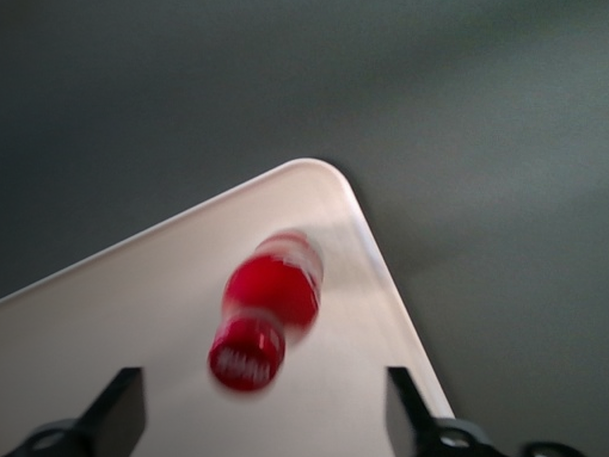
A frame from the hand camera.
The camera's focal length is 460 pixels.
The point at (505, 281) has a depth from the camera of 0.35 meters.
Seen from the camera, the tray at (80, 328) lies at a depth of 0.36 meters.
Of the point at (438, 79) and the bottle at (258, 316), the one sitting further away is the point at (438, 79).
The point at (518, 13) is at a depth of 0.33 meters.
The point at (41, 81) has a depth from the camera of 0.34 meters.
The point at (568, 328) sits 0.35 meters from the camera.
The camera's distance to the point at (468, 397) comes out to 0.36 meters.
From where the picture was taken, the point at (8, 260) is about 0.35 meters away.
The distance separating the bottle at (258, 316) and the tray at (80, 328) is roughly 0.22 meters.
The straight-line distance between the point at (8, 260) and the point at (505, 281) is 0.38 meters.
